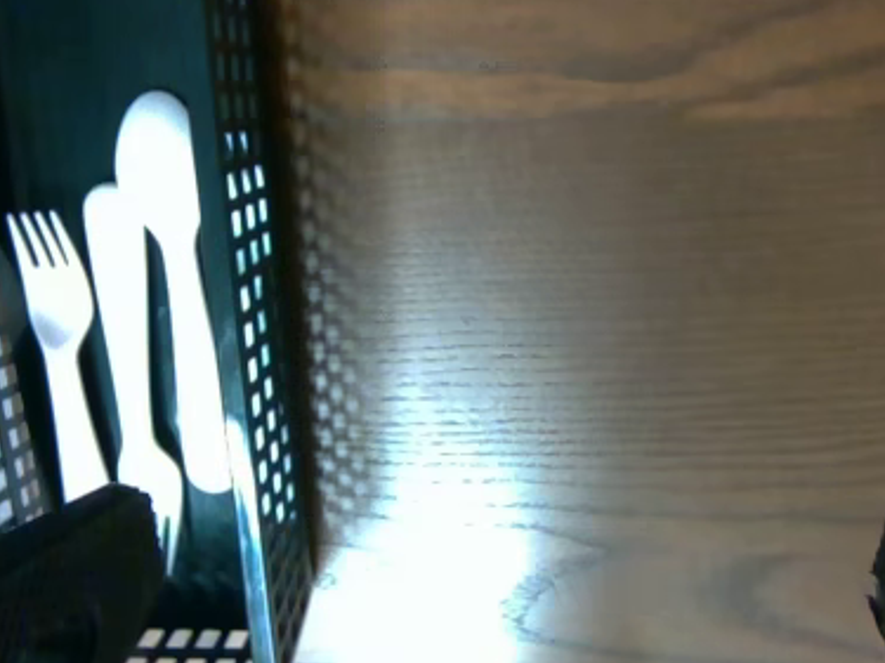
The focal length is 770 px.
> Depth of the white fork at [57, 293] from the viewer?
About 294 mm
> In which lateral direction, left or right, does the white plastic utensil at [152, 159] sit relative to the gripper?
Left
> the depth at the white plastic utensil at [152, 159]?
About 282 mm
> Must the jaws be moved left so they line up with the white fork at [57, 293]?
Yes
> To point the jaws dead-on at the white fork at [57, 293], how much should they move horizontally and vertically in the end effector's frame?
Left: 176 mm / down: 58 mm
